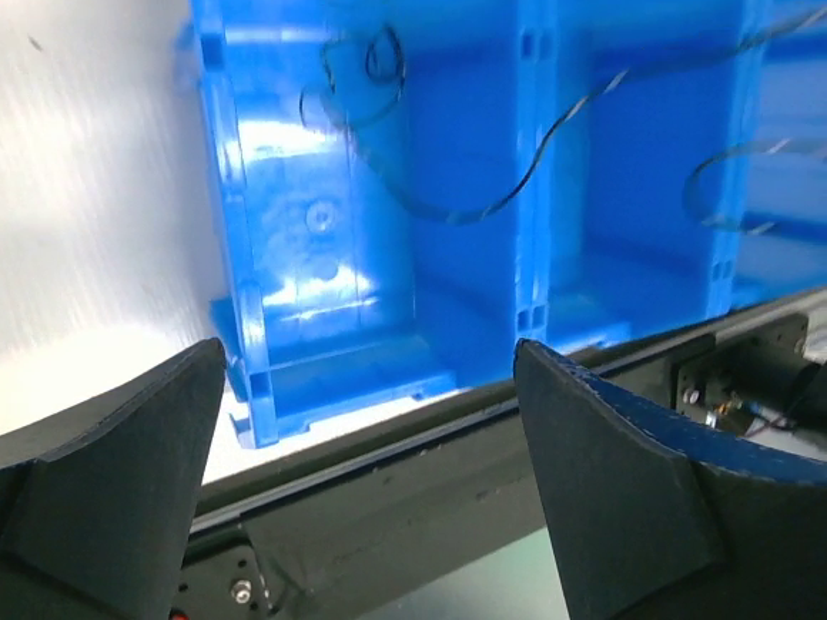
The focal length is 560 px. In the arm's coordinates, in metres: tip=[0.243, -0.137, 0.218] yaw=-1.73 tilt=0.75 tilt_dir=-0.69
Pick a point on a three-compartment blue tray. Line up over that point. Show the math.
Three-compartment blue tray: pixel (385, 91)
Where the gripper would land: (224, 234)
Error right in the image ≈ 0.101 m
Error up in the image ≈ 0.083 m
Image right, in the arm's axes = (cos(yaw), sin(yaw)) = (cos(-1.73), sin(-1.73)) = (-0.159, -0.987)
Image up, in the arm's axes = (-sin(yaw), cos(yaw)) = (0.987, -0.159)
Move = error right × image right + error up × image up = 0.101 × (-0.159, -0.987) + 0.083 × (0.987, -0.159) = (0.066, -0.113) m
Target = tip + move = (0.243, -0.137) + (0.066, -0.113) = (0.309, -0.250) m
Length of the move = √(0.066² + (-0.113)²) = 0.131 m
Already lined up (within 0.02 m)? 0.131 ≥ 0.02, so no
